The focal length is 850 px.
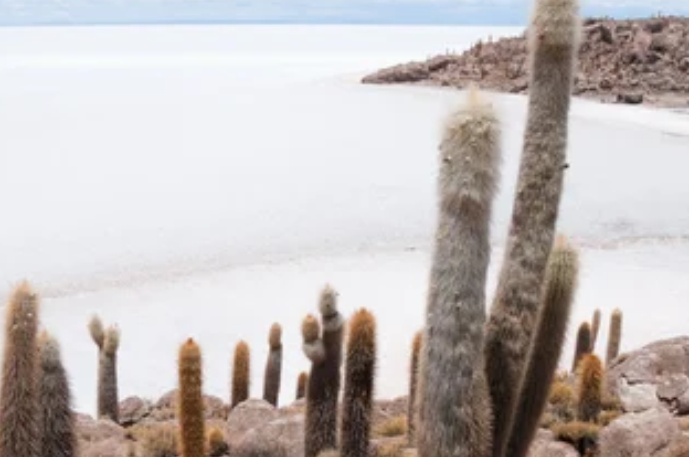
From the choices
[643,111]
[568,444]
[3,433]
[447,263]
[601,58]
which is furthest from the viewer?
[601,58]

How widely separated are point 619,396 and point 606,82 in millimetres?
62394

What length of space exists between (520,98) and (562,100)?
199 feet

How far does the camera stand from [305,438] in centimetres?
922

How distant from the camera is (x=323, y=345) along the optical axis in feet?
29.5

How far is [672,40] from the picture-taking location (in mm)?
77972

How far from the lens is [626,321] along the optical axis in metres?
22.7

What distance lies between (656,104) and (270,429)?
61785 mm

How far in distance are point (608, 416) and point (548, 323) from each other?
8.68 metres

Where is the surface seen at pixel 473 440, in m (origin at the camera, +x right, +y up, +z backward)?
(0.62, -1.02, -4.14)

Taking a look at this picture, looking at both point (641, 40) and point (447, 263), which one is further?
point (641, 40)

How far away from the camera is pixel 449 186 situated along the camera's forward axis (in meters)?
4.20

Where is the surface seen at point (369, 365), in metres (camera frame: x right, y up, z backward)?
(0.25, -1.37, -8.54)

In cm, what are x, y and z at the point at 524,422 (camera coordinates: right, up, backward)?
(100, -109, -480)

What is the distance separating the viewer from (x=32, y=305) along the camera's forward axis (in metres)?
5.27

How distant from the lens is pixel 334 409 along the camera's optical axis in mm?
9005

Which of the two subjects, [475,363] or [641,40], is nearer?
[475,363]

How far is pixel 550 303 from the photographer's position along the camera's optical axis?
16.7 ft

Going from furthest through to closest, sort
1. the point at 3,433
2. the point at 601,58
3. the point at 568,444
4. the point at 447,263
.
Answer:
the point at 601,58
the point at 568,444
the point at 3,433
the point at 447,263

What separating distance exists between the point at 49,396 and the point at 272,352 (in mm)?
8996

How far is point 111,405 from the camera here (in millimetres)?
14068

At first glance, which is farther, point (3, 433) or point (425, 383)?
point (3, 433)

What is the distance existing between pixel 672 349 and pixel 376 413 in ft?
19.0
